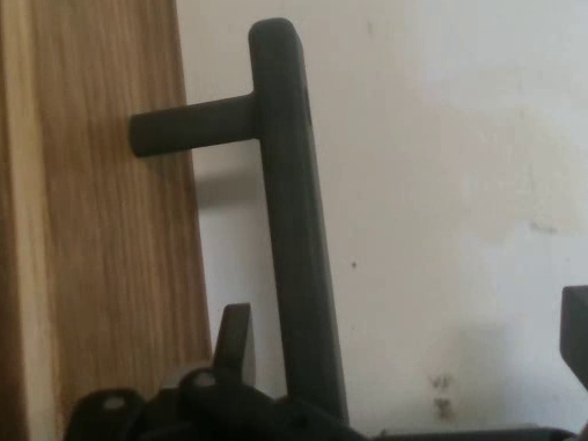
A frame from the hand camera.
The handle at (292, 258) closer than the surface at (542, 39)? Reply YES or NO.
YES
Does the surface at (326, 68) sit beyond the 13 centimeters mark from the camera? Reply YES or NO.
YES
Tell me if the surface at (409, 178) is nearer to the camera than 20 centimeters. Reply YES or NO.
NO
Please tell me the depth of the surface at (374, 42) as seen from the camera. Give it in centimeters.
27.3 centimeters
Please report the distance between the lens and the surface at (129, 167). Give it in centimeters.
21.0 centimeters
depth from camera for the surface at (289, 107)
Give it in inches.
7.8 inches
